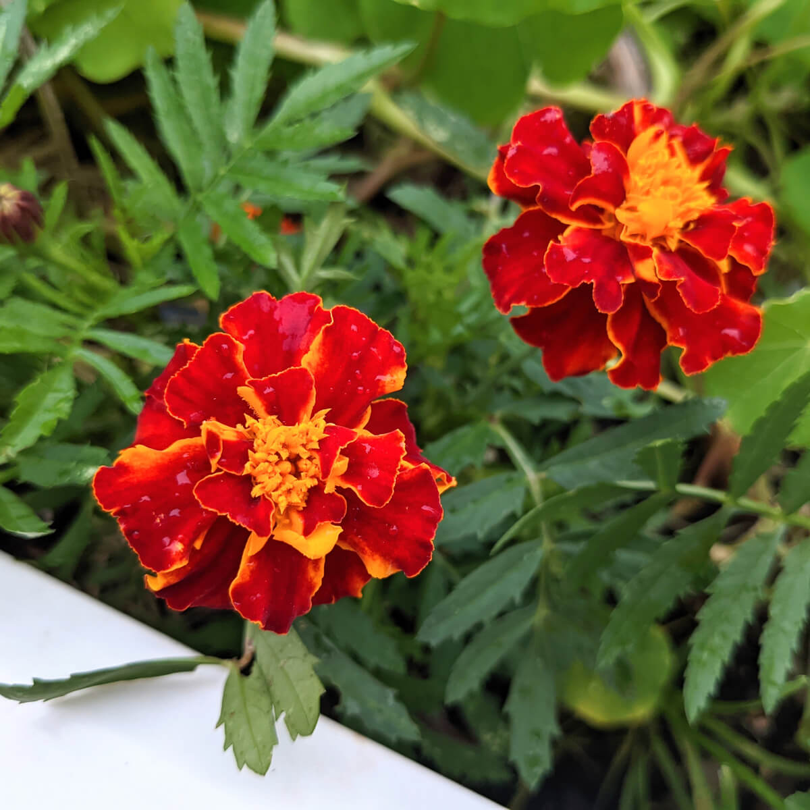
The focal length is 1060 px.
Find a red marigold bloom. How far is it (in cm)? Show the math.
Pixel: (275, 465)
Endpoints: (151, 588), (399, 343)
Size in the image = √((399 - 151)² + (588 - 343)²) = 349 px
Actual size ≈ 4.6 cm
Distance from the camera = focal length · actual size / size in the image = 1060 · 4.6 / 349 = 14.0 cm
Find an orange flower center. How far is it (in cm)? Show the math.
Pixel: (661, 190)
Endpoints: (657, 238), (663, 129)
Size in the image = √((663 - 657)² + (238 - 129)²) = 109 px
Actual size ≈ 1.6 cm
Distance from the camera = focal length · actual size / size in the image = 1060 · 1.6 / 109 = 15.6 cm
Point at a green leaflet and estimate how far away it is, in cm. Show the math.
Pixel: (725, 617)
Endpoints: (687, 717), (766, 533)
Size in the image = √((766 - 687)² + (717 - 533)²) = 200 px
Actual size ≈ 3.1 cm
Distance from the camera = focal length · actual size / size in the image = 1060 · 3.1 / 200 = 16.4 cm
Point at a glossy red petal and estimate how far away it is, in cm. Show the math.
Pixel: (156, 499)
Endpoints: (150, 448), (166, 570)
Size in the image = √((166 - 150)² + (570 - 448)²) = 123 px
Actual size ≈ 1.6 cm
Distance from the camera = focal length · actual size / size in the image = 1060 · 1.6 / 123 = 13.8 cm
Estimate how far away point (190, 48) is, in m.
0.171
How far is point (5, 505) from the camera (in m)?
0.155
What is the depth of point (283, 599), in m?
0.140
